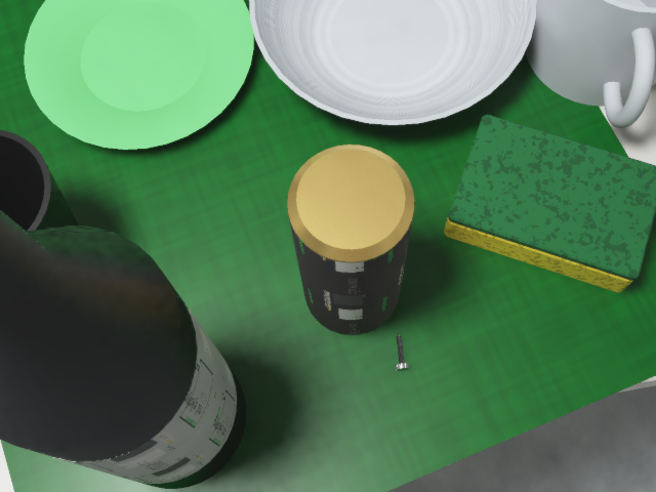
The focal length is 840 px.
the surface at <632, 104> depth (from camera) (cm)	43.6
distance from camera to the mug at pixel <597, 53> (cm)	45.9
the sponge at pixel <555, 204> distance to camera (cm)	45.3
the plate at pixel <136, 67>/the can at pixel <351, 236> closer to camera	can
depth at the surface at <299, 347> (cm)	46.1
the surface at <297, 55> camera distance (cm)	50.7
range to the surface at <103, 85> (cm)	51.7
